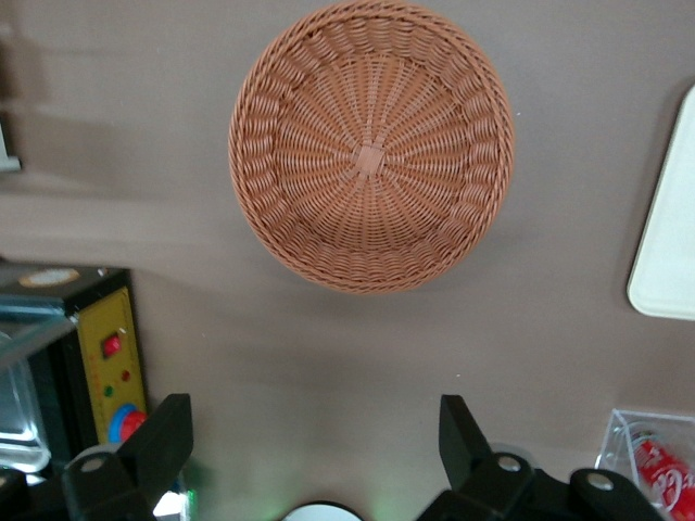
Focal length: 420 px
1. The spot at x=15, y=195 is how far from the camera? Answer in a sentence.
Along the camera's viewing axis, the spot at x=15, y=195 is 21.7 in out.
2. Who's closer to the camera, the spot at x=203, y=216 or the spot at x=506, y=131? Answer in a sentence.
Of the spot at x=203, y=216 and the spot at x=506, y=131, the camera is closer to the spot at x=506, y=131.
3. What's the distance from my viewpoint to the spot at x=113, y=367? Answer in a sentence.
Relative to the camera, the spot at x=113, y=367 sits at a depth of 21.0 in.
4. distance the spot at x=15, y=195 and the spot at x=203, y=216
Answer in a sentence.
The spot at x=15, y=195 and the spot at x=203, y=216 sit about 10.2 in from each other.
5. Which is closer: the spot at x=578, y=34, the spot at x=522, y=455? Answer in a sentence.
Of the spot at x=578, y=34 and the spot at x=522, y=455, the lower depth value goes to the spot at x=578, y=34.
